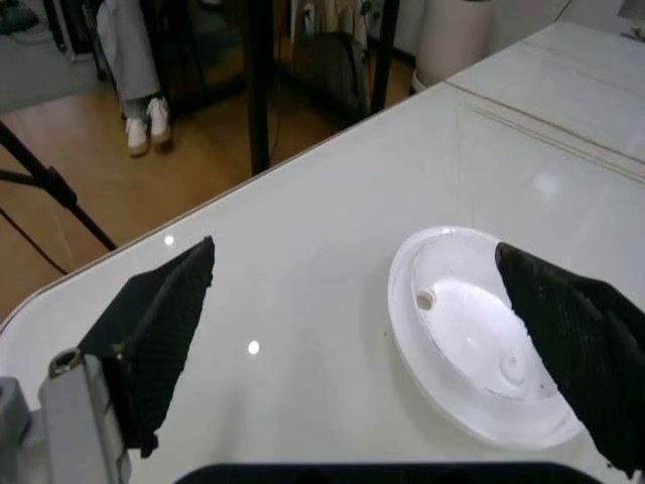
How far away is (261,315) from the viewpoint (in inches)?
6.57

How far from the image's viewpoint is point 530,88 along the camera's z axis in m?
0.362

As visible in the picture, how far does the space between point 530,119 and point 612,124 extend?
3.24 inches

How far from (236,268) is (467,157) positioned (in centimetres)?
19.7

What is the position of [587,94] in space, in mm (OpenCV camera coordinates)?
(298, -122, 362)

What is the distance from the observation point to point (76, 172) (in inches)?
58.72

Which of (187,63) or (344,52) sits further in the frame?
(187,63)

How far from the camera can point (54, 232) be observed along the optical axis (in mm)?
1264

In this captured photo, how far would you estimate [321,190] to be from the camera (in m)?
0.231

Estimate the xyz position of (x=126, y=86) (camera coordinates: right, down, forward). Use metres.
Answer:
(-0.928, -0.553, 1.543)

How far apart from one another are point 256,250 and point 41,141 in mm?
2018

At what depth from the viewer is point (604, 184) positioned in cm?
25.5

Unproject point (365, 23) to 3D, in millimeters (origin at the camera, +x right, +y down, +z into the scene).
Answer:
(304, -1111, 2219)

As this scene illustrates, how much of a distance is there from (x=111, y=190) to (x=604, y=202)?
1661mm

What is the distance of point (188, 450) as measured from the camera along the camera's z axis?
12.8 cm

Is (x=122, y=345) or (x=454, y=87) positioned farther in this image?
(x=454, y=87)

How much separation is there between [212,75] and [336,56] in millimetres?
916

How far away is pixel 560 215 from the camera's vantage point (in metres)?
0.229

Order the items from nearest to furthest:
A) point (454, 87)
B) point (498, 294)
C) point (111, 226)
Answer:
point (498, 294), point (454, 87), point (111, 226)

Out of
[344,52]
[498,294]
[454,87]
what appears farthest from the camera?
[344,52]

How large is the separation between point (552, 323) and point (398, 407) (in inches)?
2.78

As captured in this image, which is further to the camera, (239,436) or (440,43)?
(440,43)

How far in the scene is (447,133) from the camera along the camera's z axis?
0.288m
